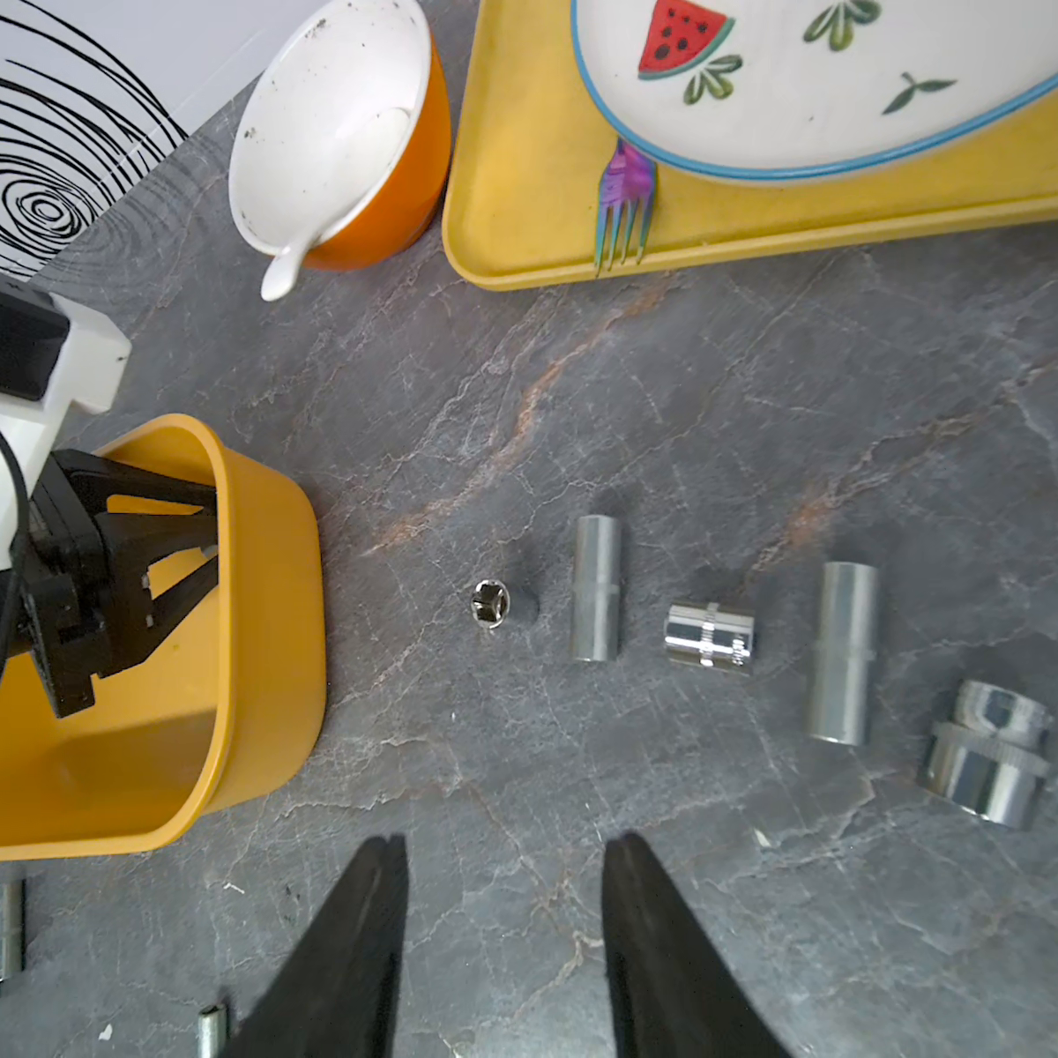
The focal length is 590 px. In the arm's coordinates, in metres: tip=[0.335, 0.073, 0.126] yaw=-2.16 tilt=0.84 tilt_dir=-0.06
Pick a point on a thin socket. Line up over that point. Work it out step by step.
Thin socket: pixel (845, 651)
Going straight down, the gripper lands at: (680, 772)
Offset right in the image ≈ 0.051 m
Offset up in the image ≈ 0.035 m
Image right, in the arm's axes = (cos(yaw), sin(yaw)) = (cos(-2.16), sin(-2.16)) = (-0.556, -0.831)
Image up, in the arm's axes = (-sin(yaw), cos(yaw)) = (0.831, -0.556)
Move = offset right × image right + offset up × image up = 0.051 × (-0.556, -0.831) + 0.035 × (0.831, -0.556) = (0.001, -0.062) m
Goal = tip + move = (0.335, 0.073) + (0.001, -0.062) = (0.336, 0.011) m
Distance to move = √(0.001² + (-0.062)²) = 0.062 m
Already lined up (within 0.02 m)? 0.062 ≥ 0.02, so no
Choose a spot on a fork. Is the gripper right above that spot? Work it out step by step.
Fork: pixel (633, 174)
Going straight down, the gripper lands at: (680, 772)
Offset right in the image ≈ -0.004 m
Offset up in the image ≈ 0.211 m
Image right, in the arm's axes = (cos(yaw), sin(yaw)) = (cos(-2.16), sin(-2.16)) = (-0.556, -0.831)
Image up, in the arm's axes = (-sin(yaw), cos(yaw)) = (0.831, -0.556)
Move = offset right × image right + offset up × image up = -0.004 × (-0.556, -0.831) + 0.211 × (0.831, -0.556) = (0.178, -0.114) m
Goal = tip + move = (0.335, 0.073) + (0.178, -0.114) = (0.513, -0.041) m
Distance to move = √(0.178² + (-0.114)²) = 0.211 m
Lined up (within 0.02 m)? 0.211 ≥ 0.02, so no
